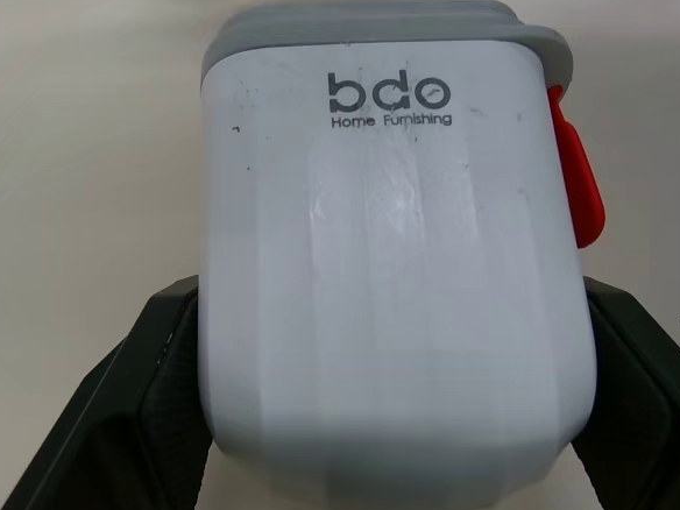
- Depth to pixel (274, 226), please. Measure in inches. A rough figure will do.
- Looking through the camera, pixel (274, 226) is about 3 in away.
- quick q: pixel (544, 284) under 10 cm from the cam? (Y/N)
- Y
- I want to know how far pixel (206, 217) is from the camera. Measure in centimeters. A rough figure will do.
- Pixel (206, 217) has a depth from the camera of 7 cm.
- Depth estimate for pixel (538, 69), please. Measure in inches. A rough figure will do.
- From the viewpoint of this photo, pixel (538, 69) is 3 in away.
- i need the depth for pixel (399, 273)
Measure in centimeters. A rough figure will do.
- From where the picture was taken, pixel (399, 273) is about 7 cm away.
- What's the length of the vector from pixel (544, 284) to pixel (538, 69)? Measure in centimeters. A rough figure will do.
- The segment joining pixel (544, 284) and pixel (538, 69) has a length of 4 cm.
